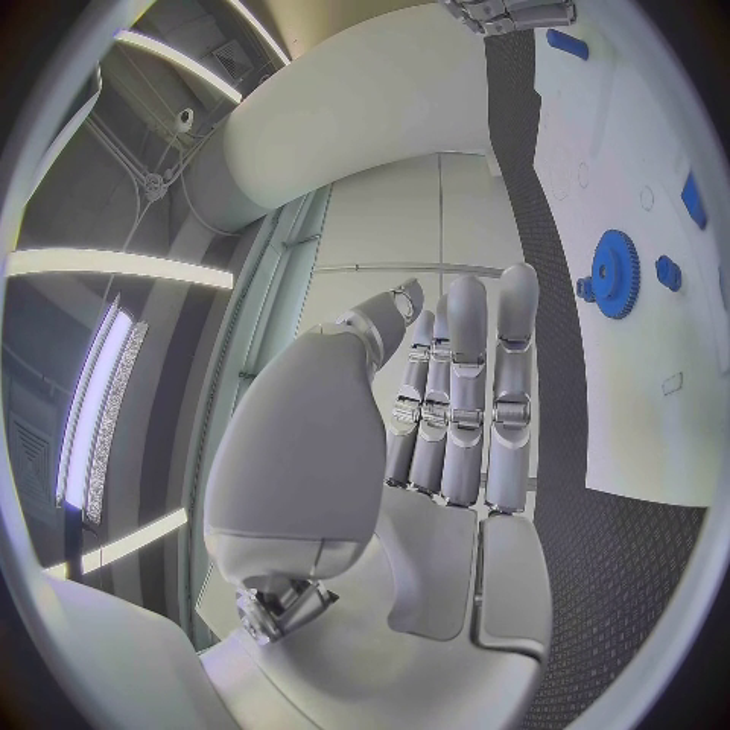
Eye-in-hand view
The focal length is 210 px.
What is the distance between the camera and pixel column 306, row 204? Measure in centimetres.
210.5 cm.

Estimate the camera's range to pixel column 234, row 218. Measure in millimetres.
1359 mm.

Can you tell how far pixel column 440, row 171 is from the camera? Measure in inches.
41.9 in.

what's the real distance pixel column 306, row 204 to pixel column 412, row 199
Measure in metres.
1.605 m.

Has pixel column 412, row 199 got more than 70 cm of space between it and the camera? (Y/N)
Y.

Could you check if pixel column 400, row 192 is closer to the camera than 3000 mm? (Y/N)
Y.

